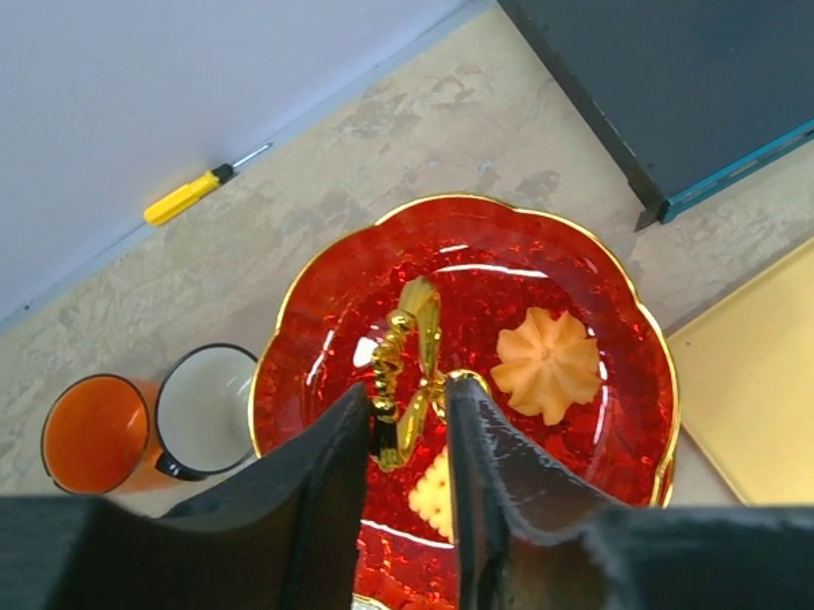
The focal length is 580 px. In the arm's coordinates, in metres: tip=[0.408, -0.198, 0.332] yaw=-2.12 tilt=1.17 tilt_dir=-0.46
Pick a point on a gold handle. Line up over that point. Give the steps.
Gold handle: at (403, 435)
Where the gripper would land: (514, 457)
Gap right in the image ≈ -0.001 m
Gap up in the image ≈ -0.012 m, ignoring height (the point only appears above the landing spot because of the viewpoint)
Image right, in the arm's axes = (cos(yaw), sin(yaw)) = (cos(-2.12), sin(-2.12)) = (-0.522, -0.853)
Image up, in the arm's axes = (-sin(yaw), cos(yaw)) = (0.853, -0.522)
Move = gap right · image right + gap up · image up = -0.001 · (-0.522, -0.853) + (-0.012) · (0.853, -0.522) = (-0.010, 0.007) m
Goal = tip + move = (0.408, -0.198) + (-0.010, 0.007) = (0.398, -0.191) m
Length of the move = √((-0.010)² + 0.007²) = 0.012 m
Lined up before the move (within 0.02 m)? 0.012 < 0.02, so yes
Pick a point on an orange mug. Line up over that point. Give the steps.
Orange mug: at (103, 449)
Where the gripper would land: (514, 457)
Gap right in the image ≈ -0.318 m
Gap up in the image ≈ 0.004 m
Image right, in the arm's axes = (cos(yaw), sin(yaw)) = (cos(-2.12), sin(-2.12)) = (-0.522, -0.853)
Image up, in the arm's axes = (-sin(yaw), cos(yaw)) = (0.853, -0.522)
Move = gap right · image right + gap up · image up = -0.318 · (-0.522, -0.853) + 0.004 · (0.853, -0.522) = (0.169, 0.269) m
Goal = tip + move = (0.408, -0.198) + (0.169, 0.269) = (0.577, 0.071) m
Length of the move = √(0.169² + 0.269²) = 0.318 m
Lined up before the move (within 0.02 m)? 0.318 ≥ 0.02, so no
